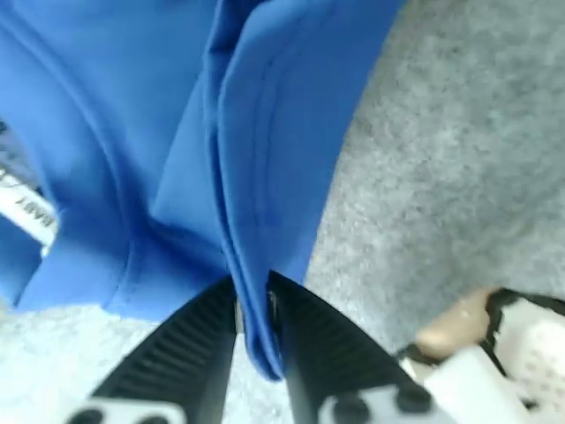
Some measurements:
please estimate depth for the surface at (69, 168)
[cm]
Approx. 13.2 centimetres
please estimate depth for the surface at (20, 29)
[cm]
Approx. 11.3 centimetres
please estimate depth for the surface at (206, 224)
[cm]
Approx. 13.4 centimetres
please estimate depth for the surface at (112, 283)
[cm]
Approx. 12.8 centimetres
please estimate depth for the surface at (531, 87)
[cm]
Approx. 13.2 centimetres
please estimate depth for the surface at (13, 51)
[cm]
Approx. 11.5 centimetres
